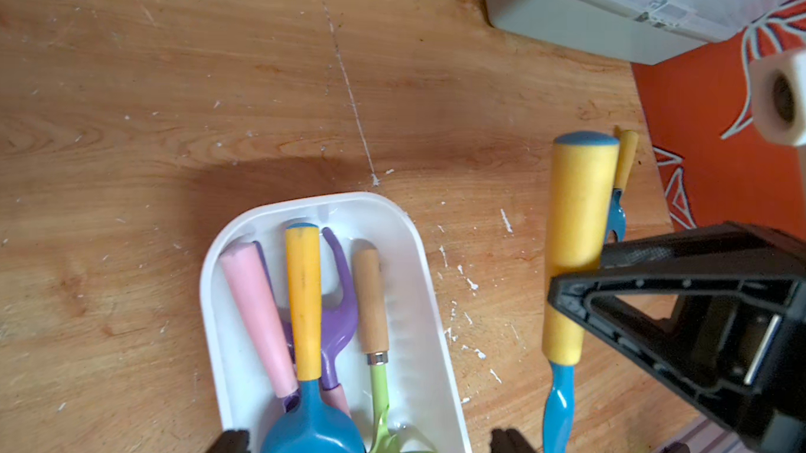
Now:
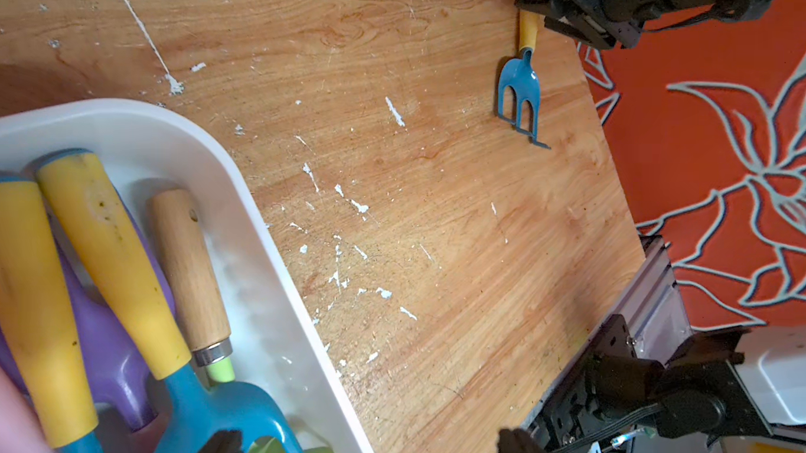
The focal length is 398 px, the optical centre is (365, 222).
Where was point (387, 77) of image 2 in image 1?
[504, 194]
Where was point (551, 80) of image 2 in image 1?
[637, 217]
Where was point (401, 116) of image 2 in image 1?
[510, 224]
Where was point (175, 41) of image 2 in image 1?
[380, 154]
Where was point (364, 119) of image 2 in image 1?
[483, 222]
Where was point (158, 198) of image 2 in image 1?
[363, 252]
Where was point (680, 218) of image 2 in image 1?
hidden
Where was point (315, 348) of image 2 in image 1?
[449, 373]
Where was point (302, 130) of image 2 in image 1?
[443, 222]
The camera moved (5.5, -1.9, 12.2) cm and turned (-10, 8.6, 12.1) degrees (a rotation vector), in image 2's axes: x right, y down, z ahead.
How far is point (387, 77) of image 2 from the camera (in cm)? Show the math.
Match in image 1: (504, 194)
Lens distortion: small, but non-square pixels can throw off triangulation
Estimated depth ~ 34.3 cm
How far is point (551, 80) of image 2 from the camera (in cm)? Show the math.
Match in image 1: (637, 217)
Lens distortion: small, but non-square pixels can throw off triangulation
Estimated depth ~ 50.9 cm
